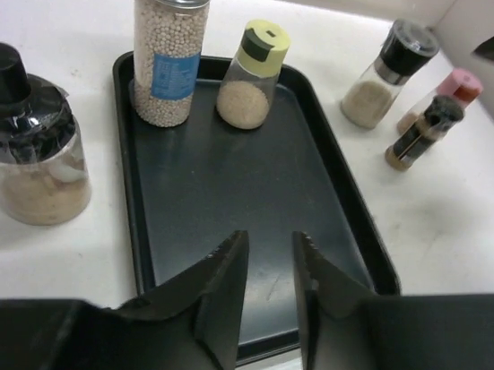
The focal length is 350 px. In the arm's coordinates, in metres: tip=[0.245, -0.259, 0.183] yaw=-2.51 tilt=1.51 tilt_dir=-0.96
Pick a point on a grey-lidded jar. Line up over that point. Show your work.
Grey-lidded jar: pixel (172, 7)
Spot straight below the gripper: (193, 337)
Error right in the picture ≈ -0.073 m
Error up in the picture ≈ 0.205 m
Picture right, in the arm's axes = (cos(yaw), sin(yaw)) = (cos(-2.51), sin(-2.51)) = (-0.807, -0.590)
Picture up, in the arm's axes = (-sin(yaw), cos(yaw)) = (0.590, -0.807)
Move = error right × picture right + error up × picture up = -0.073 × (-0.807, -0.590) + 0.205 × (0.590, -0.807) = (0.180, -0.122) m
Goal = tip + move = (0.245, -0.259) + (0.180, -0.122) = (0.425, -0.381) m
Length of the move = √(0.180² + (-0.122)²) = 0.217 m
Already lined up (within 0.02 m)? 0.217 ≥ 0.02, so no
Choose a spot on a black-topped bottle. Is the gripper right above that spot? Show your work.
Black-topped bottle: pixel (45, 184)
Spot straight below the gripper: (193, 337)
Error right in the picture ≈ -0.125 m
Error up in the picture ≈ 0.075 m
Picture right, in the arm's axes = (cos(yaw), sin(yaw)) = (cos(-2.51), sin(-2.51)) = (-0.807, -0.590)
Picture up, in the arm's axes = (-sin(yaw), cos(yaw)) = (0.590, -0.807)
Move = error right × picture right + error up × picture up = -0.125 × (-0.807, -0.590) + 0.075 × (0.590, -0.807) = (0.145, 0.013) m
Goal = tip + move = (0.245, -0.259) + (0.145, 0.013) = (0.390, -0.246) m
Length of the move = √(0.145² + 0.013²) = 0.146 m
Lined up (within 0.02 m)? 0.146 ≥ 0.02, so no
